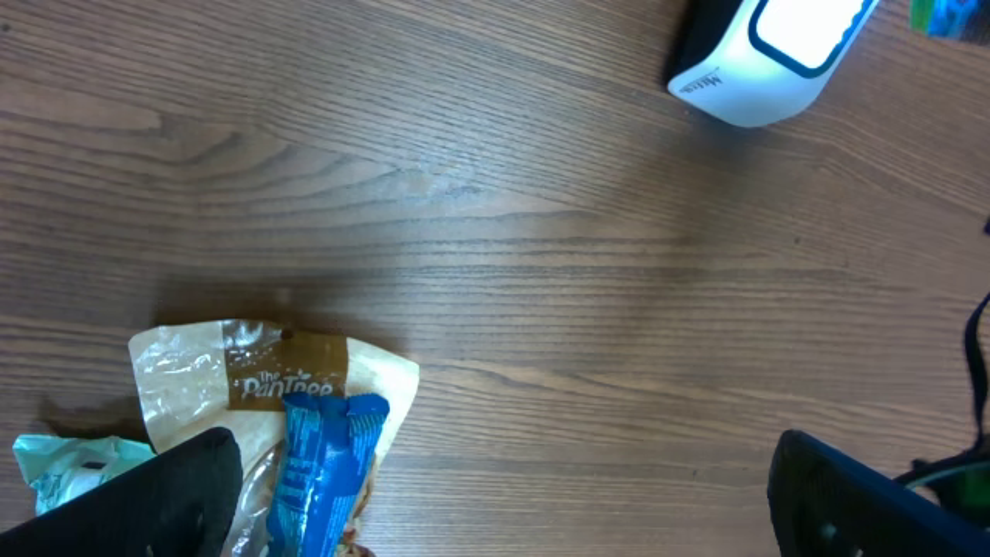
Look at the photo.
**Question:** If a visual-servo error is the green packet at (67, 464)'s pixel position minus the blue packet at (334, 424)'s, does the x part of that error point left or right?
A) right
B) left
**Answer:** B) left

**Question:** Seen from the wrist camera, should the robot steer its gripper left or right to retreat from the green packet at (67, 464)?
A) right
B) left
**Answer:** A) right

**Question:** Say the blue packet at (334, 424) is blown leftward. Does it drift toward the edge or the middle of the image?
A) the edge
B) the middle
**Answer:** A) the edge

